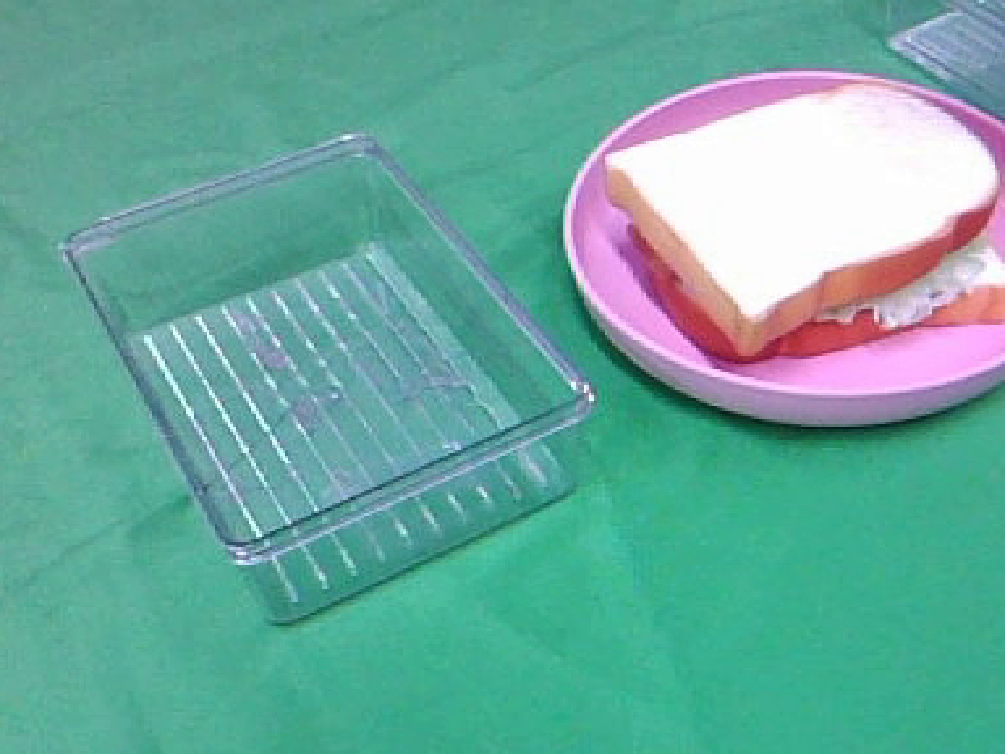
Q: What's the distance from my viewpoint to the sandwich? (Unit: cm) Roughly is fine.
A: 50 centimetres.
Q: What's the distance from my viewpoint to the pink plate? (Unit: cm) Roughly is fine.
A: 50 centimetres.
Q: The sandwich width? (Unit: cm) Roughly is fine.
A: 14 centimetres.
